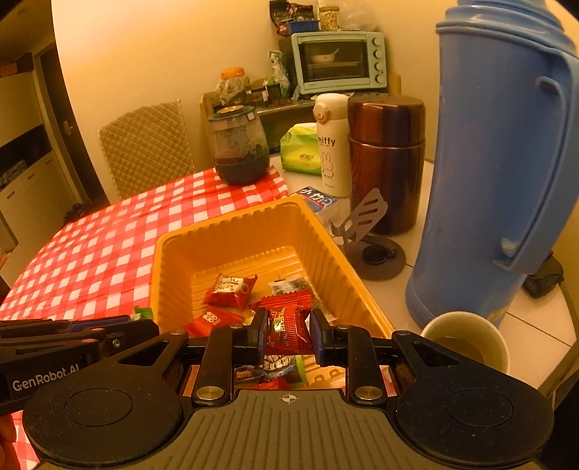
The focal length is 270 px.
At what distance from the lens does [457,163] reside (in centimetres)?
16.6

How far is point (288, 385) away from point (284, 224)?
8.88 inches

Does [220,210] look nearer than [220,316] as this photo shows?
No

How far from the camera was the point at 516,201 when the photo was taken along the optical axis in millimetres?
129

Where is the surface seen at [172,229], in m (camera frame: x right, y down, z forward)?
(-0.222, -0.040, 0.488)

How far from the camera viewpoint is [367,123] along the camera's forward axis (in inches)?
12.13

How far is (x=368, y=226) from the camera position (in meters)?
0.305

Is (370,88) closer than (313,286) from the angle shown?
No

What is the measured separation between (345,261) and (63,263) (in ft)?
2.003

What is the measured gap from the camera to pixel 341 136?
409 millimetres

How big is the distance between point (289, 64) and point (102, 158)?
1.114 metres

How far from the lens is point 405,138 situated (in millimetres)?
299

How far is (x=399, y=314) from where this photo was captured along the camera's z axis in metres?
0.287

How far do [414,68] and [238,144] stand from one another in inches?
36.16

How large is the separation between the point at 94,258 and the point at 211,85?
3.604 ft

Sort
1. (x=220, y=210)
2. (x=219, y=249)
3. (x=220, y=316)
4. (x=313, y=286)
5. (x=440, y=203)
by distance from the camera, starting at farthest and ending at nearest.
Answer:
(x=220, y=210), (x=219, y=249), (x=313, y=286), (x=220, y=316), (x=440, y=203)

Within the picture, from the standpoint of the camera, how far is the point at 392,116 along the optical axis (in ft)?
0.942

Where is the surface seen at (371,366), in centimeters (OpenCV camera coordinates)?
(2.3, 3.3, 6.9)

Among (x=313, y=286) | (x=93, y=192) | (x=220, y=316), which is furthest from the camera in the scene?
(x=93, y=192)

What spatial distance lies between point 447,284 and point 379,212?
0.115 meters

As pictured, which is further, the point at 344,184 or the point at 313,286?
the point at 344,184

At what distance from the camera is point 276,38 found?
1076mm

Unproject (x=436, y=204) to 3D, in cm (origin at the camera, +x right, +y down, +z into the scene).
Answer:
(13.2, -4.1, 21.3)
